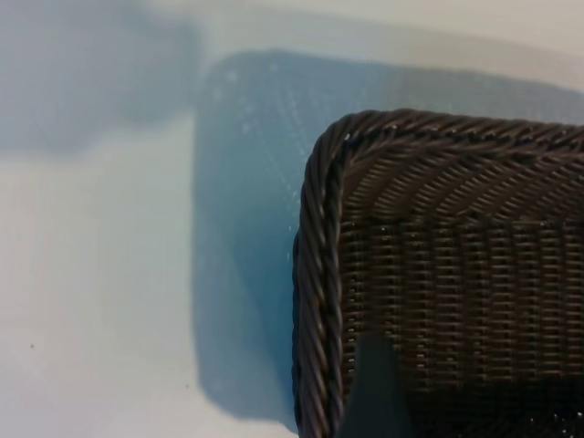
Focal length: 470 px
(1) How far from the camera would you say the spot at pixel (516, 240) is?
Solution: approximately 234 mm
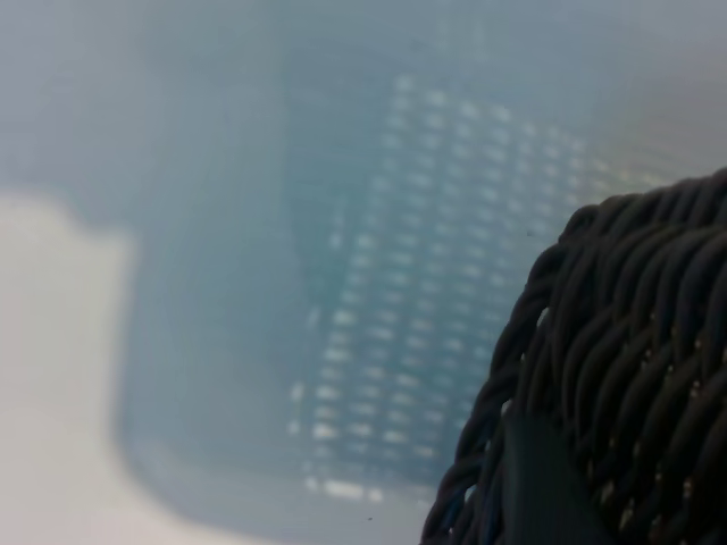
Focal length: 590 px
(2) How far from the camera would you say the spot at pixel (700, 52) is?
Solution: approximately 148 mm
